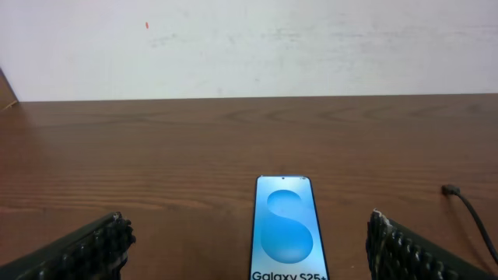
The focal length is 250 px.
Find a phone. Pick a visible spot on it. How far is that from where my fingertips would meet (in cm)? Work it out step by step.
Where the fingertips would meet: pixel (248, 229), depth ≈ 9.5 cm
Phone: pixel (288, 253), depth ≈ 25.4 cm
Forward = object depth − fingertip depth = 25.4 − 9.5 = 15.9 cm
Right of the fingertips ≈ 3.8 cm
Down from the fingertips ≈ 8.0 cm
Total distance = √(forward² + right² + down²) = √(15.9² + 3.8² + 8.0²) = 18.2 cm
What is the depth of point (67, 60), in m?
0.555
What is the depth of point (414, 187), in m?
0.341
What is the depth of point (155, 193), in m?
0.341
